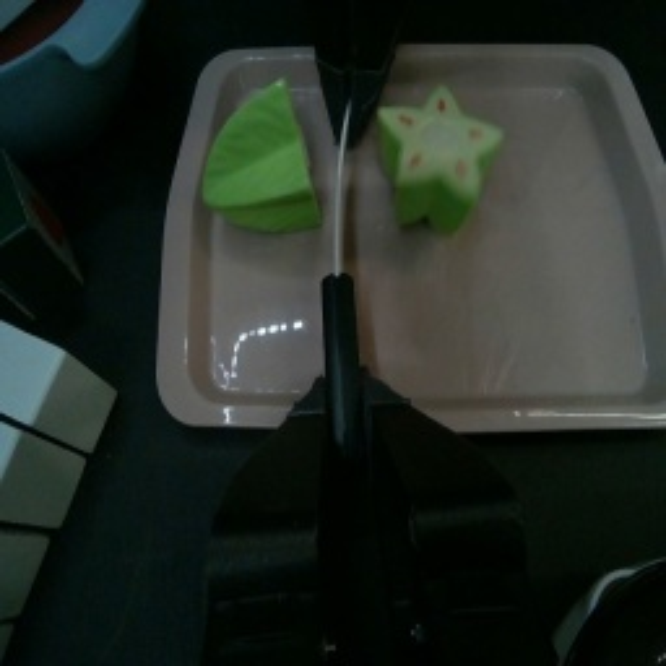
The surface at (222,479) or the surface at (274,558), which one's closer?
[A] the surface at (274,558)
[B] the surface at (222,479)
[A] the surface at (274,558)
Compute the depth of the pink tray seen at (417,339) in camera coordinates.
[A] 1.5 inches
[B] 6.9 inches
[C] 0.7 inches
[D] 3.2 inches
[B] 6.9 inches
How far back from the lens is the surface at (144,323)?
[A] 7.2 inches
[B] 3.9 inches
[A] 7.2 inches
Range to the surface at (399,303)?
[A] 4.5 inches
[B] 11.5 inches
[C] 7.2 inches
[C] 7.2 inches
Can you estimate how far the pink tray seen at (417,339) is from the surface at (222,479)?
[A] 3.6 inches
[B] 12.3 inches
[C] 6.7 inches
[A] 3.6 inches
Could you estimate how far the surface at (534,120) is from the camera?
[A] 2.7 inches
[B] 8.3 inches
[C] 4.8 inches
[B] 8.3 inches
